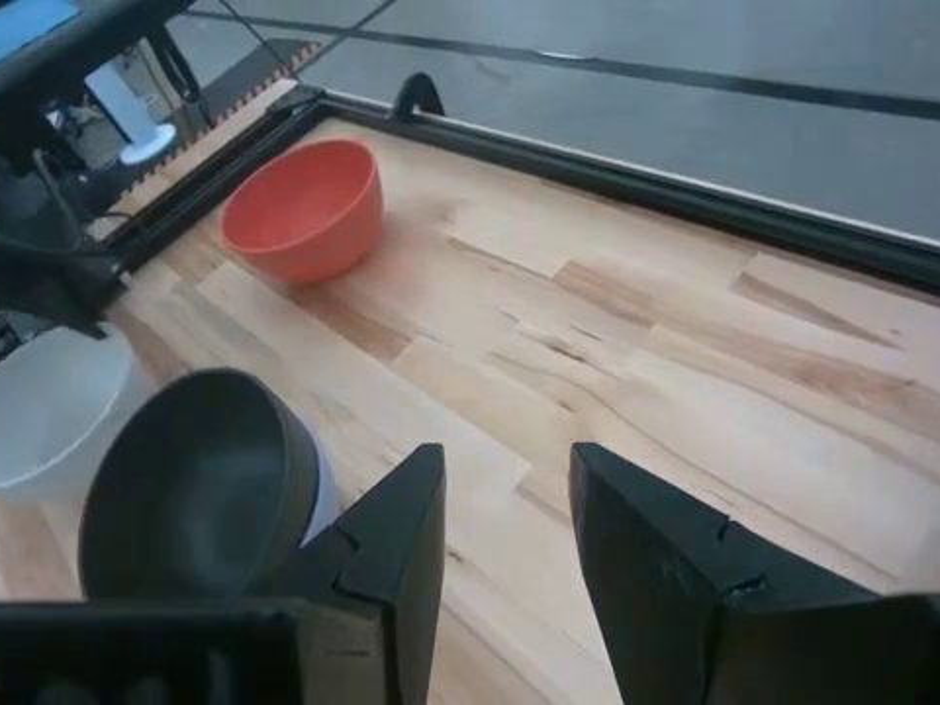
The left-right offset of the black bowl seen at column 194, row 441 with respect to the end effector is 157 millimetres to the left.
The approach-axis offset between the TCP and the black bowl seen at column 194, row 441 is 230 millimetres.
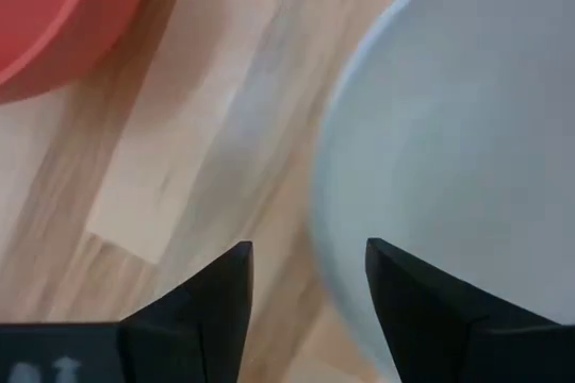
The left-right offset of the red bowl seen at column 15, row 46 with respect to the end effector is 132 millimetres to the left.
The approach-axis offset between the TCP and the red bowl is 76 millimetres.
